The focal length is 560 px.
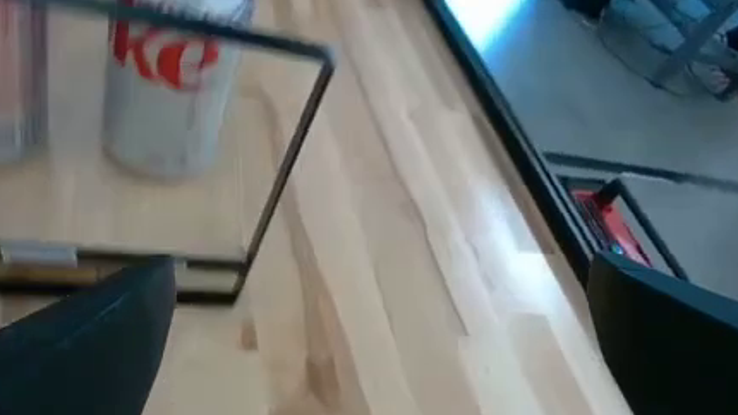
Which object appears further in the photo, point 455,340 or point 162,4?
point 455,340

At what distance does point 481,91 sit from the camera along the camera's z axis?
0.624m

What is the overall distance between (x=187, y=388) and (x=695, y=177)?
10.398 ft

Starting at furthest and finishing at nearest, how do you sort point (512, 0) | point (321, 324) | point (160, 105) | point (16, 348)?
point (512, 0)
point (321, 324)
point (160, 105)
point (16, 348)

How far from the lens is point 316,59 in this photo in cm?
21.1

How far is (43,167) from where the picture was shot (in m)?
0.285

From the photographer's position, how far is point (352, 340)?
34.6 cm

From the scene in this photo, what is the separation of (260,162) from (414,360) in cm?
17.7

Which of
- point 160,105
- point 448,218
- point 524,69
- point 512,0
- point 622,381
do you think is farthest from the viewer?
point 512,0

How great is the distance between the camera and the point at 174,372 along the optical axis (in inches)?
11.38

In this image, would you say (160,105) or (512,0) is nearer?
(160,105)

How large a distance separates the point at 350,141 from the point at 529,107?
99.39 inches

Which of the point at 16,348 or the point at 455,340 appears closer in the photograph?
the point at 16,348

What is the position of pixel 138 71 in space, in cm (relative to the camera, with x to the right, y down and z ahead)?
(-10.9, -6.5, 25.7)

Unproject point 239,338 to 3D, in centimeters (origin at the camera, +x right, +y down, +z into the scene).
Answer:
(-7.4, 7.4, 31.6)

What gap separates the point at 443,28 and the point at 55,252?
0.569 m

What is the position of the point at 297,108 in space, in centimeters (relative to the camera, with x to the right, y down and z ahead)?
(-6.0, -8.2, 46.3)

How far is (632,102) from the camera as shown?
331.1 centimetres

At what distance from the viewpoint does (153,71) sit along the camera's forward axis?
0.256m

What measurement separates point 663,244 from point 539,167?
1.411 m

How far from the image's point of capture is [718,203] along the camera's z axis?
9.083 ft

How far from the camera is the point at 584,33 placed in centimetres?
378.7

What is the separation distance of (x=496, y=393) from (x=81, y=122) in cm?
30.4
